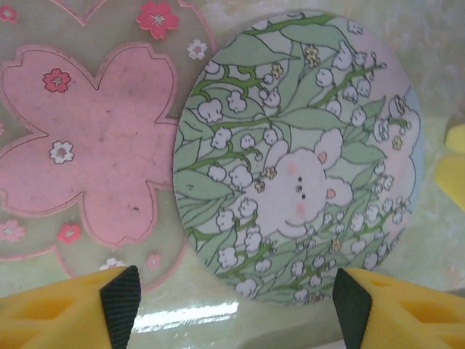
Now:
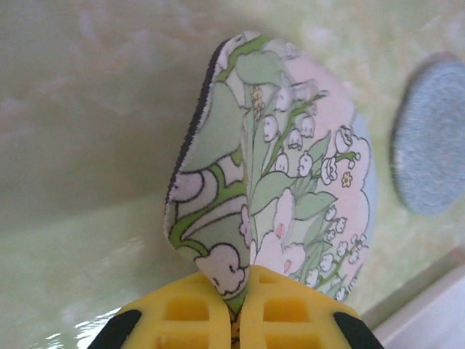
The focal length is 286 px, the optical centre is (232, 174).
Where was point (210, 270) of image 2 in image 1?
moved
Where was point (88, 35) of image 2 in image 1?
[387, 29]
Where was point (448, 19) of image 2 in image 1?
out of view
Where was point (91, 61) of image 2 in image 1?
[384, 42]
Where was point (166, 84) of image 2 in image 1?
[410, 65]
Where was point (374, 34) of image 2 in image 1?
out of view
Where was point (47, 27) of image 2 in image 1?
[374, 20]
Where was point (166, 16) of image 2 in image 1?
[420, 29]
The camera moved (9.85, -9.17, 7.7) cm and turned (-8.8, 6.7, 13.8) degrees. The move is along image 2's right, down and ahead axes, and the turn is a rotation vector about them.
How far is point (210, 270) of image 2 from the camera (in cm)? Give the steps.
Same point in image 1: it moved, so can't triangulate
Depth ≈ 6.8 cm
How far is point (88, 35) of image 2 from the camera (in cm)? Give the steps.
Same point in image 1: (387, 29)
Lens distortion: small
With the camera's turn undone = (387, 29) rotated by (8.8, -6.7, -13.8) degrees = (314, -54)
Disparity in x = 314 − 88 = 226 px
Pixels from centre = 314 − 232 = 82 px
Depth = (focal length × move right − pixels from centre × move ahead) ÷ disparity = (286 × 9.85 − 82 × 7.7) ÷ 226 = (2817.1 − 631.4) ÷ 226 = 2185.7 ÷ 226 = 9.7 cm
